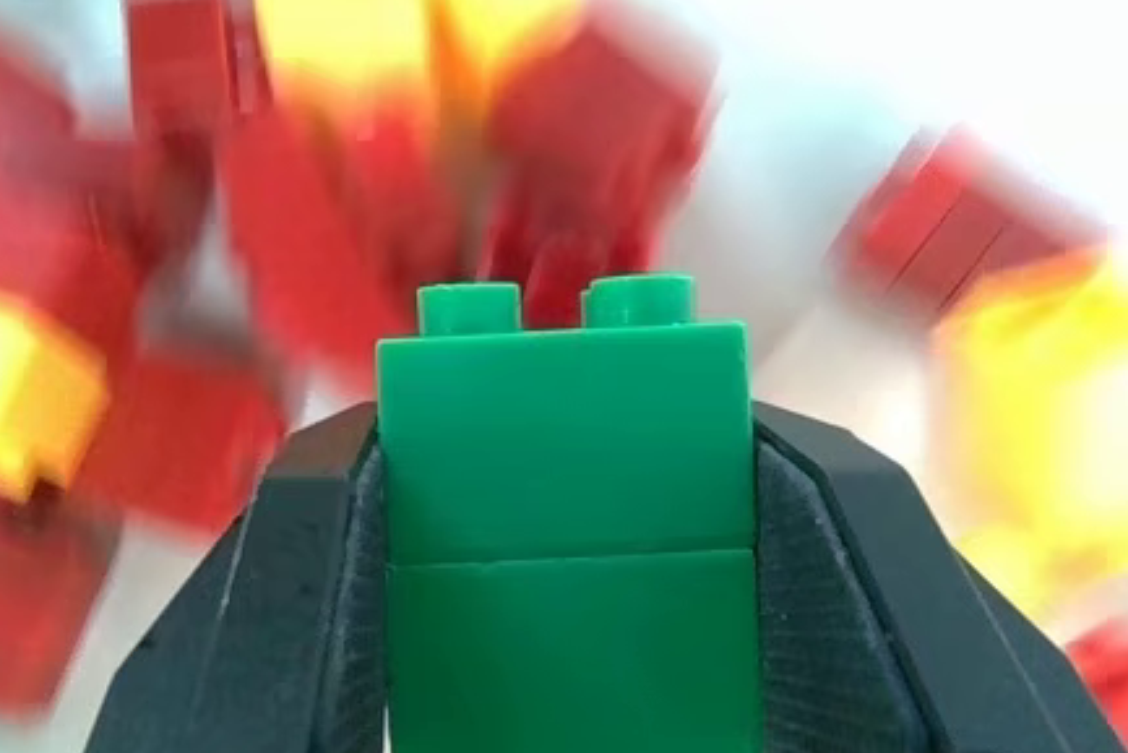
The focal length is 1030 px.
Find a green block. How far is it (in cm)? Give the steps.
Position in the image: (566, 543)
Edges: (378, 427), (748, 409)
Size in pixels = sqrt((748 - 378)**2 + (427 - 409)**2) = 370 px
Actual size ~ 3.1 cm
Depth = focal length * actual size / size in pixels = 1030 * 3.1 / 370 = 8.6 cm
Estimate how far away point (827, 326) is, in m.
0.191
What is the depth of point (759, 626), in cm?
8.6
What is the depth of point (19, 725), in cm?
17.4
